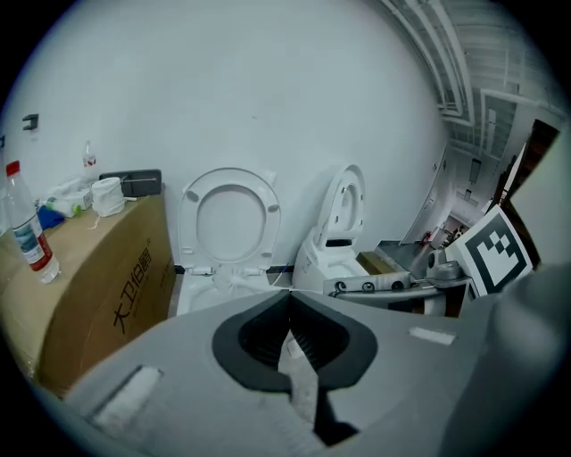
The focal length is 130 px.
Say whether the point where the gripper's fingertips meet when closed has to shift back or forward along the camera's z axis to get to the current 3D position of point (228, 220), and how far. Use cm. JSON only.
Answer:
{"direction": "forward", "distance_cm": 33.3}

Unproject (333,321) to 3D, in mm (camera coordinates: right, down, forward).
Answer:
(25, 52, 62)

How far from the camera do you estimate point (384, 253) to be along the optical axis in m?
1.584

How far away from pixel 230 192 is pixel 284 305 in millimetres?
398

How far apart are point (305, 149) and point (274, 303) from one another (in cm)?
79.0

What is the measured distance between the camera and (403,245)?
2.221 meters

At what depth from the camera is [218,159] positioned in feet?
1.861

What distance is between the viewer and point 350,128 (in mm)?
707

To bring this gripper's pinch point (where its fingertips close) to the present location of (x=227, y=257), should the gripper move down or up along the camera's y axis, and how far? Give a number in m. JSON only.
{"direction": "down", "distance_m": 0.068}

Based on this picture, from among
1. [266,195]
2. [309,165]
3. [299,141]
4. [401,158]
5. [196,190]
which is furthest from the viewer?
[401,158]

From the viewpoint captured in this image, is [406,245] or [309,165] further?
[406,245]

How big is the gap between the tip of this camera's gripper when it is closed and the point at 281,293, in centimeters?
1.7

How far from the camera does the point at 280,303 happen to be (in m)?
0.089

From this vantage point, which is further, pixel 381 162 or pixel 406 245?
pixel 406 245

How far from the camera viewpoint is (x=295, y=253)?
1.100 metres

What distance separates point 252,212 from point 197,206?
182 mm

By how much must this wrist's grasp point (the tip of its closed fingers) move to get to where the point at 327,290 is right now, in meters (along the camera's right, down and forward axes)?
(0.038, 0.019, 0.031)

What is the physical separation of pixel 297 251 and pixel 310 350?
1025 mm

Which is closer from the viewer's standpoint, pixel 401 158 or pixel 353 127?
pixel 353 127

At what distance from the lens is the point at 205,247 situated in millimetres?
441

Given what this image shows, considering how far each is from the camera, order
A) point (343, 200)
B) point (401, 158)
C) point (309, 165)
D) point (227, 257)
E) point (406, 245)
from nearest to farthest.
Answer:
point (227, 257) → point (309, 165) → point (343, 200) → point (401, 158) → point (406, 245)

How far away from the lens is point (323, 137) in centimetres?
69.0

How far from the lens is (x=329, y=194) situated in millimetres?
750

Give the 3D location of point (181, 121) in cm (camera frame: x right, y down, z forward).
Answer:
(-46.7, -46.6, 41.4)

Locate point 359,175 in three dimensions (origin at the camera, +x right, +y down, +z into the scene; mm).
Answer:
(498, -354, 833)

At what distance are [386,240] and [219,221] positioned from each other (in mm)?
2181

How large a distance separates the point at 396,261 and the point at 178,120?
7.740 ft
